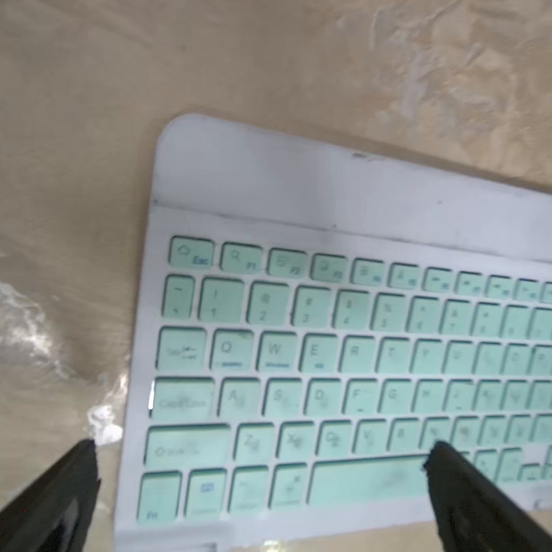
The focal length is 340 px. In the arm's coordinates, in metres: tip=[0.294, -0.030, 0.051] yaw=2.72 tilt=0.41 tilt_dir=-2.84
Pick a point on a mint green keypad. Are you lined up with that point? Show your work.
Mint green keypad: at (333, 359)
Spot straight below the gripper: (242, 365)
Error right in the picture ≈ 0.037 m
Error up in the picture ≈ -0.003 m
Picture right, in the arm's axes = (cos(yaw), sin(yaw)) = (cos(2.72), sin(2.72)) = (-0.912, 0.409)
Picture up, in the arm's axes = (-sin(yaw), cos(yaw)) = (-0.409, -0.912)
Move = error right × picture right + error up × picture up = 0.037 × (-0.912, 0.409) + (-0.003) × (-0.409, -0.912) = (-0.033, 0.018) m
Target = tip + move = (0.294, -0.030) + (-0.033, 0.018) = (0.261, -0.012) m
Distance to move = √((-0.033)² + 0.018²) = 0.038 m
Lined up (within 0.02 m)? 0.038 ≥ 0.02, so no
